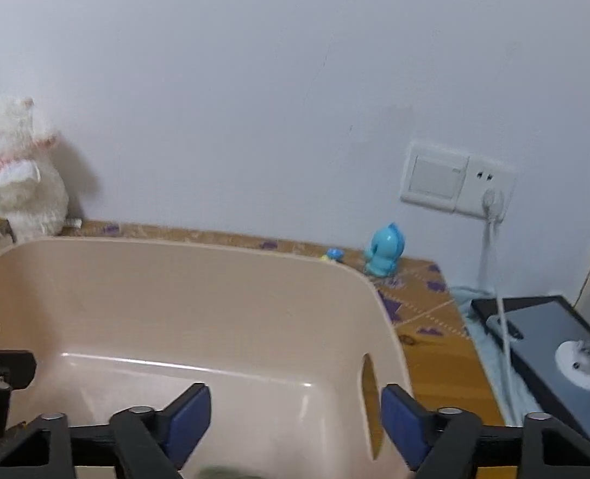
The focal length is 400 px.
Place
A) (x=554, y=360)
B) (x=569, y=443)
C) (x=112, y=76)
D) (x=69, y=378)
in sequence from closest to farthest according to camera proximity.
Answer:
1. (x=569, y=443)
2. (x=69, y=378)
3. (x=554, y=360)
4. (x=112, y=76)

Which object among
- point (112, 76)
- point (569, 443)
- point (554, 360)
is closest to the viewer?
point (569, 443)

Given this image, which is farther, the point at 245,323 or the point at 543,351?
the point at 543,351

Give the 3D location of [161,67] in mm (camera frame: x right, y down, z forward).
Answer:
(-188, -249, 519)

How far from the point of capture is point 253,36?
0.50 metres

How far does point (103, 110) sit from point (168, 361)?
411 millimetres

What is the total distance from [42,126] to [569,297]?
3.028ft

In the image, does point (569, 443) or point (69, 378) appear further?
point (69, 378)

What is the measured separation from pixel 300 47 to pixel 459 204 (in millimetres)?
322

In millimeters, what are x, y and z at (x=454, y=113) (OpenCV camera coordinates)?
(222, -185, 527)

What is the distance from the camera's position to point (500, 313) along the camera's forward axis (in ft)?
1.61

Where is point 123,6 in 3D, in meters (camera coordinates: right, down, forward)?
(-0.243, -0.344, 0.478)

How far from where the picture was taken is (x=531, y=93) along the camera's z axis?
500mm

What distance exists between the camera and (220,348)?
0.33 meters

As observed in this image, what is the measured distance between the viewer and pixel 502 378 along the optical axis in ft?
1.51

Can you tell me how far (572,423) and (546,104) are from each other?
451mm

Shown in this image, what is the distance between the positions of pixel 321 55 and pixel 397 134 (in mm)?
152

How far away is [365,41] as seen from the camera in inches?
19.50

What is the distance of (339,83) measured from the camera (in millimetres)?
522

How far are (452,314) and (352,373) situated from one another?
254 millimetres

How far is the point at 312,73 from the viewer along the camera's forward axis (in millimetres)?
519

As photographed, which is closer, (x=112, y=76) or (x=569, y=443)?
(x=569, y=443)

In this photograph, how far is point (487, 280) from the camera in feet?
2.08
